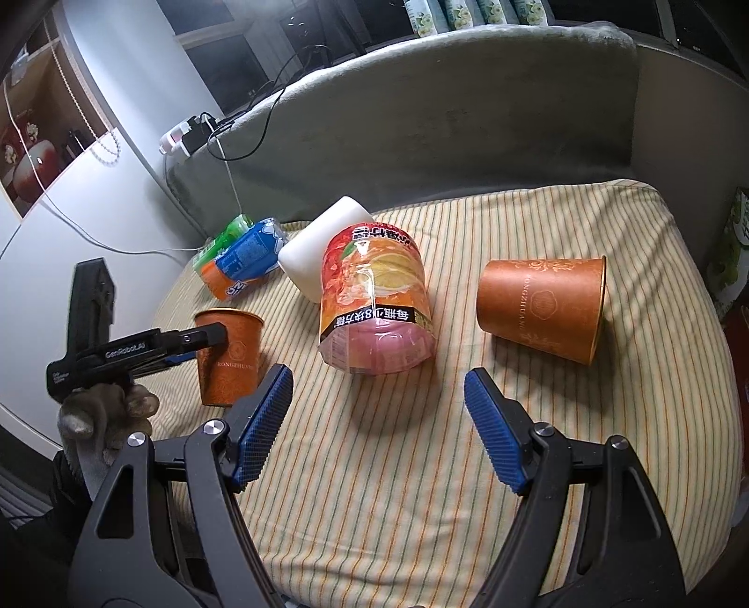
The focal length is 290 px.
### If a hook dragged the power strip horizontally until it reached the nearer side edge of the picture, would it move right or left?
left

### Someone faces the lens and wants the red label bottle located at (375,300). Starting from the power strip, which way should they reach, their right or left?
left

### Would a camera move just long enough to touch the power strip be too short to touch the red label bottle located at (375,300)?
no

